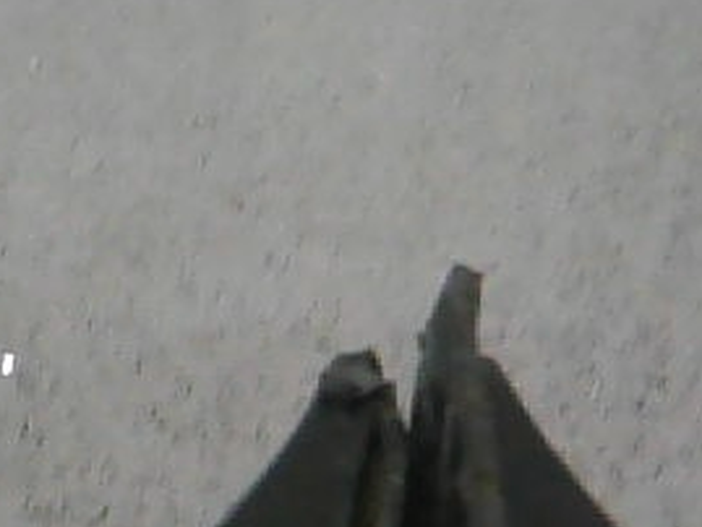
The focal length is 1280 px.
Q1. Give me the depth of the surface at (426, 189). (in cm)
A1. About 42.9 cm.

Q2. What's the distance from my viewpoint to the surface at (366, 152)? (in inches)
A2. About 17.8 in.

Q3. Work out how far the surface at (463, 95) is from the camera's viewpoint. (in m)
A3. Somewhere near 0.491 m.

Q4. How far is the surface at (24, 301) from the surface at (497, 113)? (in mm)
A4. I'd say 192 mm.

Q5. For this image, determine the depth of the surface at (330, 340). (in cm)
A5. 35.9 cm or so.

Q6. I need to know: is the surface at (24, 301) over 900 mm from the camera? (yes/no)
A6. No

